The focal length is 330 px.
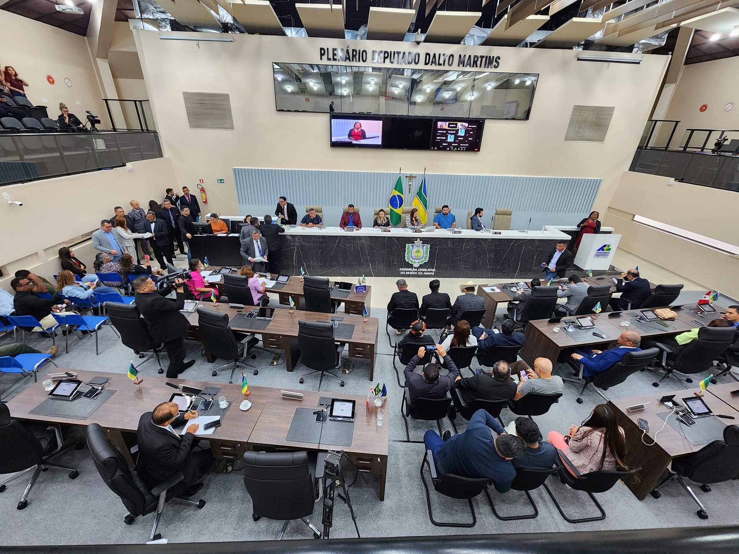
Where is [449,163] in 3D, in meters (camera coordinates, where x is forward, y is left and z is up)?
(10.38, -2.50, 3.56)

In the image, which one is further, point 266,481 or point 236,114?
point 236,114

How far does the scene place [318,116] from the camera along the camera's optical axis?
31.9 ft

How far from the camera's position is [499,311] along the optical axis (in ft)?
23.2

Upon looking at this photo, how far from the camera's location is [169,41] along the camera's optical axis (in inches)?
351

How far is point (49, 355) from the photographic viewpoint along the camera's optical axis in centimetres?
452

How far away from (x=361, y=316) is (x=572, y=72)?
9.77 metres

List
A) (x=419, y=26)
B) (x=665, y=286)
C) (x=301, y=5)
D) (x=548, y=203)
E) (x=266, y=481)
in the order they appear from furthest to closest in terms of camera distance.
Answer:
1. (x=548, y=203)
2. (x=419, y=26)
3. (x=301, y=5)
4. (x=665, y=286)
5. (x=266, y=481)

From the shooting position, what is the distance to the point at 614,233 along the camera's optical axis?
9.80 metres

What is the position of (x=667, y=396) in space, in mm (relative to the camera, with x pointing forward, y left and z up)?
(3857, -3469, -1393)

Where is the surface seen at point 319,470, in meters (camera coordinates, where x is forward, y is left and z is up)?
(3.04, 0.46, -1.77)

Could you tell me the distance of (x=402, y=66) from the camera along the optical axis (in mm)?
9129

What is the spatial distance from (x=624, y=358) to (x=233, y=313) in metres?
5.56

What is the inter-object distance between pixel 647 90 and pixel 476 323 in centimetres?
983

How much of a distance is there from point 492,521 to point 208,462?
2.97m

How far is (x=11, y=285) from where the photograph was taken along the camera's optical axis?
5346 mm

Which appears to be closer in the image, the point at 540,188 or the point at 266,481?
the point at 266,481

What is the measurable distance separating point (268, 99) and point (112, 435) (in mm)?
9134

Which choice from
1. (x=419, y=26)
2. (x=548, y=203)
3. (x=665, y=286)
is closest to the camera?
(x=665, y=286)

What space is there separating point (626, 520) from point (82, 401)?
5.87m

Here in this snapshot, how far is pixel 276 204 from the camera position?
10493 mm

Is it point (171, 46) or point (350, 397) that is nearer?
point (350, 397)

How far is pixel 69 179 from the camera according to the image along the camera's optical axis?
6637 millimetres
